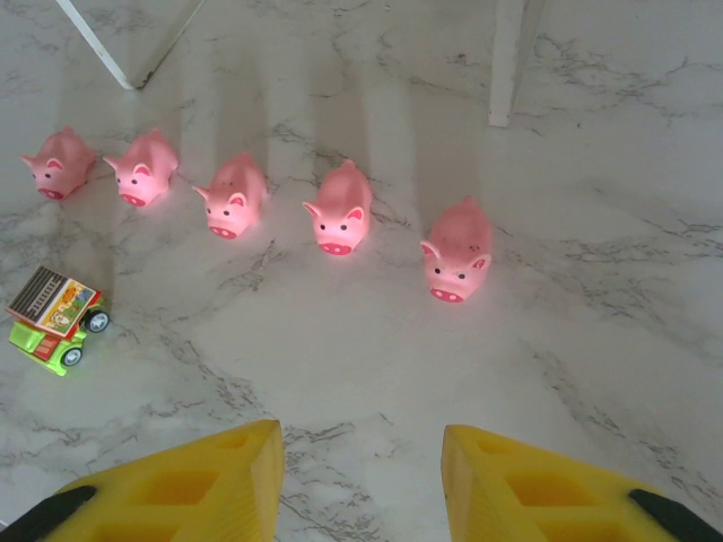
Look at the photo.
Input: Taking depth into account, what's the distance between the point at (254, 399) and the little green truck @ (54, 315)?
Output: 11.3 cm
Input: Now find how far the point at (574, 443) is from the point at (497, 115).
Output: 17.7 cm
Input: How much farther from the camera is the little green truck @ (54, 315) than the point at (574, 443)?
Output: 4.3 cm
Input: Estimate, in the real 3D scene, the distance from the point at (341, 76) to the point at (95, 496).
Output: 30.3 cm
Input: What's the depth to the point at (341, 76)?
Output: 31.1 cm
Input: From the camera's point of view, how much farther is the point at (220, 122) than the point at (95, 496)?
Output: 25.3 cm
